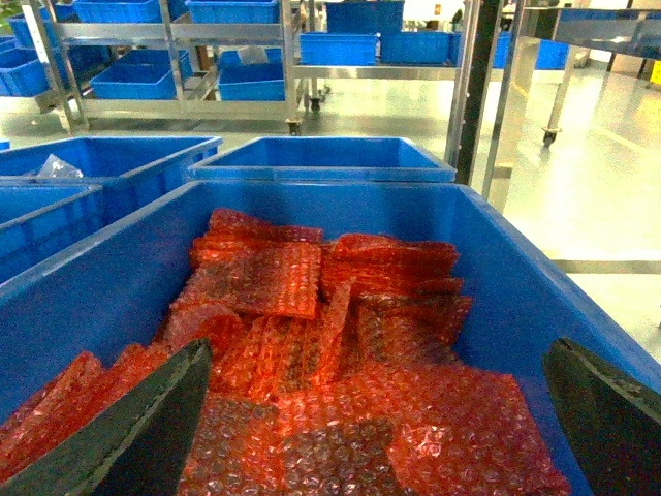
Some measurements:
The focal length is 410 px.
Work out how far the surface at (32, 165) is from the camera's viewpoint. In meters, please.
0.804 m

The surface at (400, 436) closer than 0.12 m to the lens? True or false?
false

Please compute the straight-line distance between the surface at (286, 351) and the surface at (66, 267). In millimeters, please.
165 mm

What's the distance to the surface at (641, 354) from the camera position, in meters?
0.193 m

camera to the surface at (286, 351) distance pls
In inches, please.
12.9 in

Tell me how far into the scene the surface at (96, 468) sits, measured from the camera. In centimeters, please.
6.1 cm

